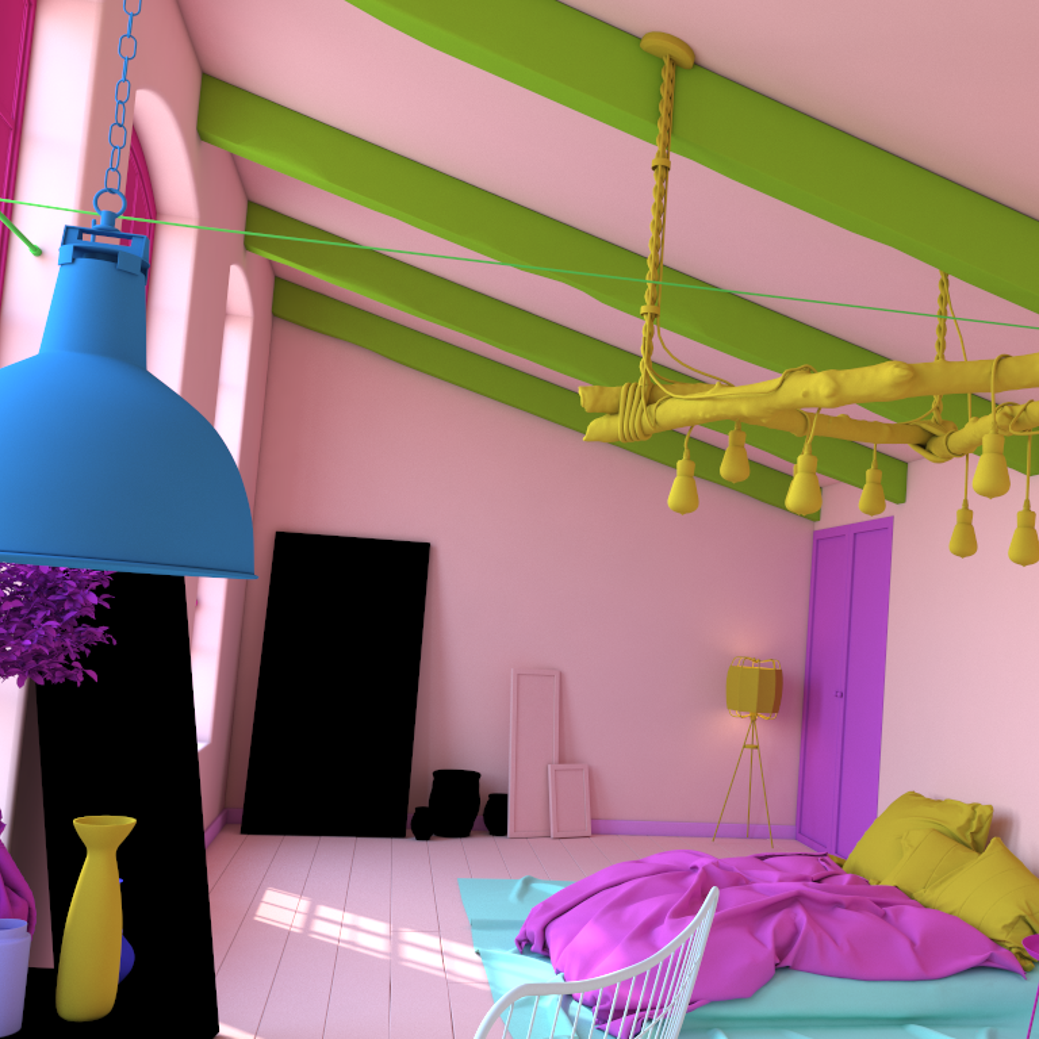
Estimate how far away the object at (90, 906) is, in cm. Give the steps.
Opposite edges: (106, 815), (82, 1022)
Actual span ≈ 41.8 cm
Span in the image = √((106 − 82)² + (1022 − 815)²) = 208 px
Focal length ≈ 1200 px
Distance from the camera = focal length × actual span ÷ span in the image = 1200 × 41.8 ÷ 208 = 241.2 cm
